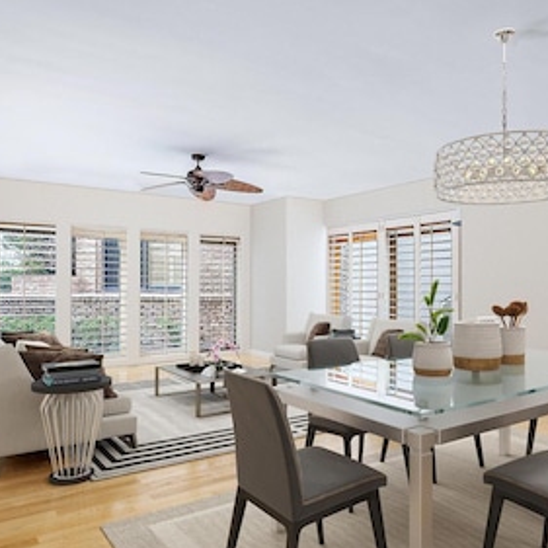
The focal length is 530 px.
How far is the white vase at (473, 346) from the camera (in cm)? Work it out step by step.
Edge pixels: (451, 345), (502, 345)
Real span ≈ 26.2 cm
Span in pixels = 502 − 451 = 51 px
Depth = focal length × real span / span in pixels = 530 × 26.2 / 51 = 272.3 cm
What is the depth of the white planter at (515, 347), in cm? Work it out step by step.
Edge pixels: (514, 325), (514, 365)
Real span ≈ 22.1 cm
Span in pixels = 365 − 325 = 40 px
Depth = focal length × real span / span in pixels = 530 × 22.1 / 40 = 292.8 cm
